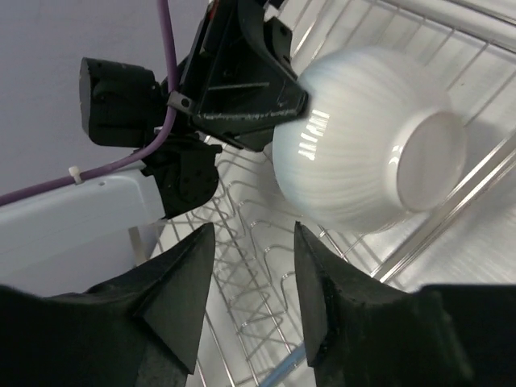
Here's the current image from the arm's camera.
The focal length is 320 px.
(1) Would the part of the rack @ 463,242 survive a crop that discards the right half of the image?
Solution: no
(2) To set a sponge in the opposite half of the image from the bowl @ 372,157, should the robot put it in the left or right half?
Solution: left
